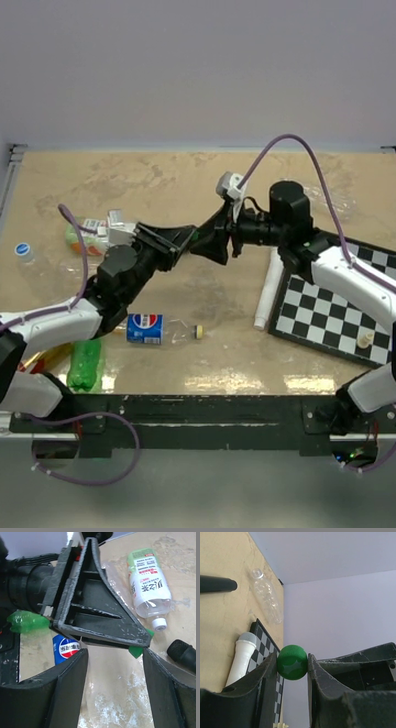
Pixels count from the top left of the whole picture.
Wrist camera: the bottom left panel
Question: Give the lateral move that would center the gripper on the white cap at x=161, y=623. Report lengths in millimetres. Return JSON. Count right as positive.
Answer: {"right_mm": 94}

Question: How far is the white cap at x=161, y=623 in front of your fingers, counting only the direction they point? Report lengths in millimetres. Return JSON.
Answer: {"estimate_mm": 145}

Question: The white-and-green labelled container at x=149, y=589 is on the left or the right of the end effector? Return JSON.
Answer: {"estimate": "right"}

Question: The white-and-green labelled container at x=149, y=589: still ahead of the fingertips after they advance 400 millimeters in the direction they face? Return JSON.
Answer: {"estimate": false}

